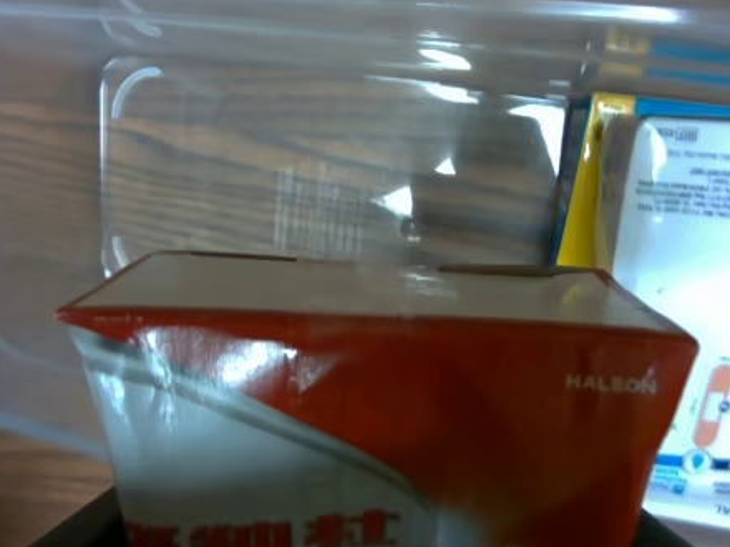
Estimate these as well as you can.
estimated depth of the point at (x=173, y=151) - 238 mm
the point at (x=68, y=193) behind the point at (x=327, y=158) (depth) - 35 mm
depth of the point at (x=339, y=469) - 60 mm
the point at (x=709, y=420) vs the point at (x=382, y=251) farther - The point at (x=382, y=251)
estimated 3D distance, the point at (x=327, y=158) to the point at (x=709, y=420) - 159 mm
camera range to the point at (x=29, y=350) - 286 mm
